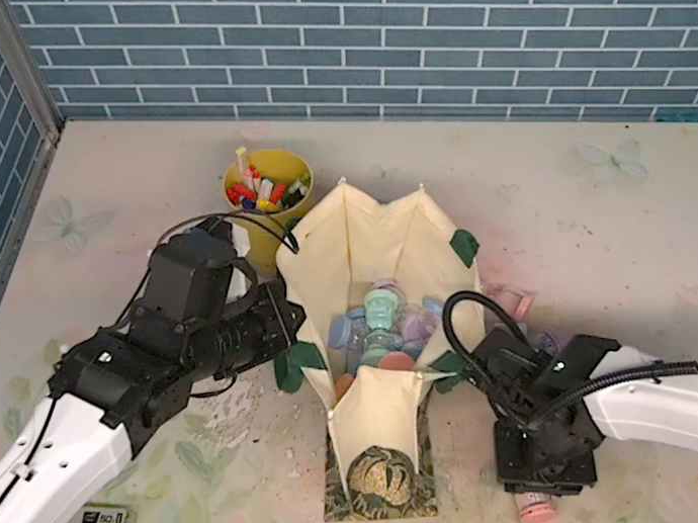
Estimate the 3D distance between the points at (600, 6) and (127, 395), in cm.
87.1
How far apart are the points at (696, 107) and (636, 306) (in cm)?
42.9
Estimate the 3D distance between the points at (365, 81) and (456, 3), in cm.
20.5
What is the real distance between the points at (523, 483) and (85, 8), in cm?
88.0
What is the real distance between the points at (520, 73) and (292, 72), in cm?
36.7
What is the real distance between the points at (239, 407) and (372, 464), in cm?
19.6
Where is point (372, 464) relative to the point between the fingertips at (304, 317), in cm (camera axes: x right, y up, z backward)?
7.1, -17.0, -3.9
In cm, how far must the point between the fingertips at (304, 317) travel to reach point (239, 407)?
21.5
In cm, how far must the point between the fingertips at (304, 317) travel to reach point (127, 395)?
27.7
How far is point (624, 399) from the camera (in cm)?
58.5
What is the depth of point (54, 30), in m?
1.128
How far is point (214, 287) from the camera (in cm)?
60.2
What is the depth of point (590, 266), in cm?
107.4
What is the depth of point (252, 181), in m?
0.983
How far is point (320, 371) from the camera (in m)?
0.739
